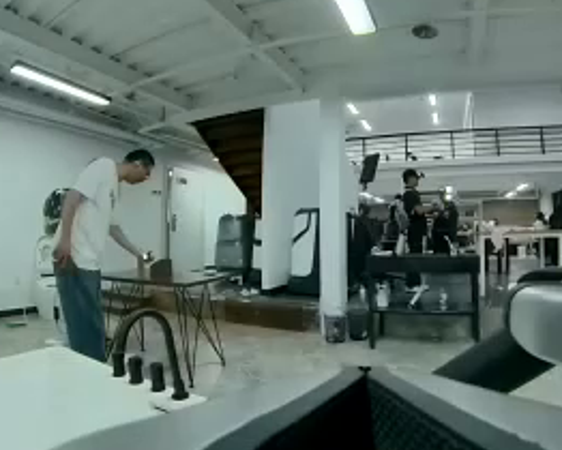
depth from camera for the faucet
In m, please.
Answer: The faucet appears at a camera distance of 1.02 metres.
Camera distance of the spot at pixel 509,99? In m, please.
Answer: The camera is separated from the spot at pixel 509,99 by 4.18 metres.
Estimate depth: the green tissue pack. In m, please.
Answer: I can't tell, because I don't see any green tissue pack.
